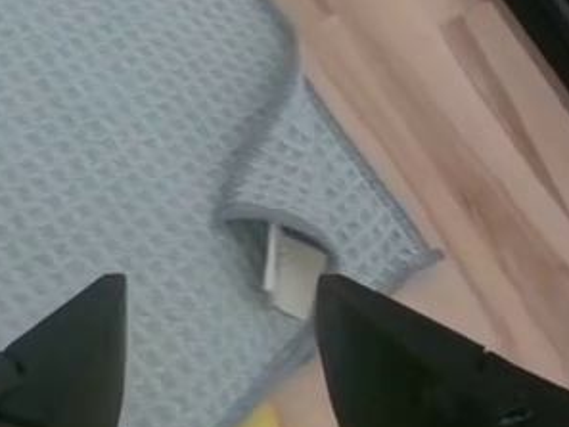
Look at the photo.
Prompt: From where this photo was taken, how far away is the surface at (12, 223)?
Response: About 19.2 centimeters

Prompt: What's the 3D distance the surface at (405, 150) to the surface at (493, 339)?
Response: About 8.2 centimeters

Prompt: Compute the norm of the vector from the surface at (144, 389) to the surface at (361, 269).
Response: About 9.4 centimeters

Prompt: How far off is the surface at (493, 339) from whoever took this picture?
Response: About 26.3 centimeters

Prompt: How far is the surface at (405, 150) from where the picture was taken?
Response: About 27.1 centimeters

Prompt: Which of the two, the surface at (144, 389) or the surface at (361, 269), is further from the camera?
Response: The surface at (361, 269)

Prompt: camera to the surface at (539, 56) distance pls
Response: About 32.4 centimeters

Prompt: How far from the camera would you say the surface at (414, 159) is?
Response: About 27.2 centimeters

